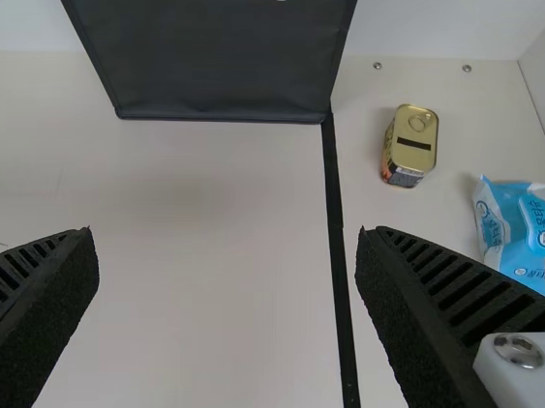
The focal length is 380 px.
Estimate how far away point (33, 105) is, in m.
0.542
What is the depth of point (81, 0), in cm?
37.4
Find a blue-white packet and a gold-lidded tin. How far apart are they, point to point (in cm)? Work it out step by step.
Blue-white packet: pixel (517, 215), depth ~ 42.2 cm
Gold-lidded tin: pixel (409, 149), depth ~ 46.7 cm
Difference in the image plane ~ 13.2 cm
Depth difference = 46.7 - 42.2 = 4.5 cm
Straight-line distance = sqrt(difference in the image plane**2 + depth difference**2) = sqrt(13.2**2 + 4.5**2) = 13.9 cm
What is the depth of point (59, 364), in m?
0.401
